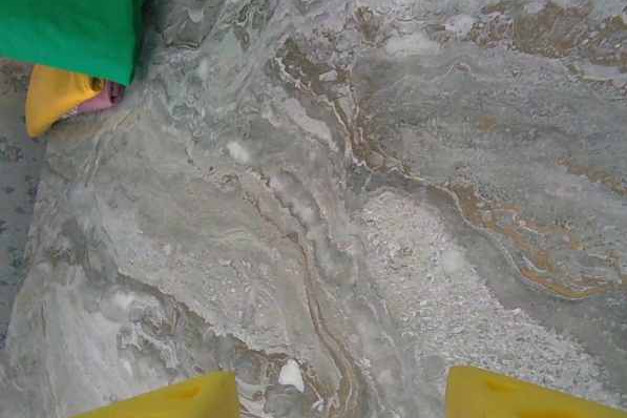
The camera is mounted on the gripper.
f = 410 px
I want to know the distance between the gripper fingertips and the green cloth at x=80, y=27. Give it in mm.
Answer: 442 mm.
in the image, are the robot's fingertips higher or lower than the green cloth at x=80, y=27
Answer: Lower.
